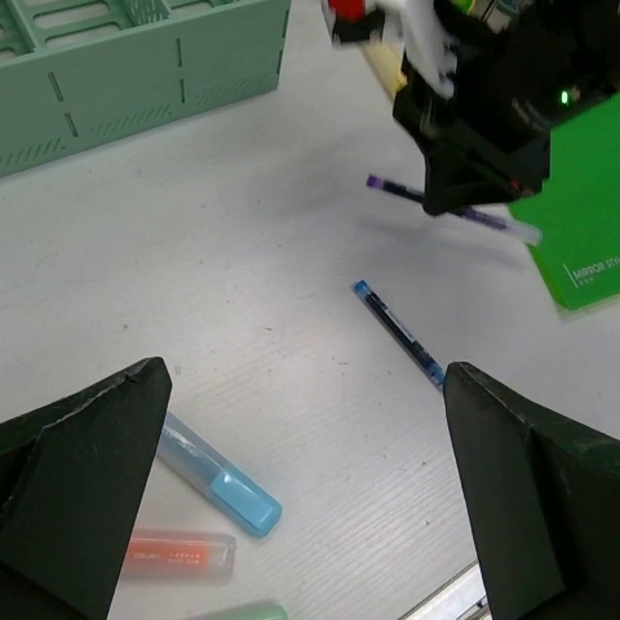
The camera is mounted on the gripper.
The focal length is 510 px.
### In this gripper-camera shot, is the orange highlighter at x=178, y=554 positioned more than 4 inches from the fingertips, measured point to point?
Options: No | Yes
Yes

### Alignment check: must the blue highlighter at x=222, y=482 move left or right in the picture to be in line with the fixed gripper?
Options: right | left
right

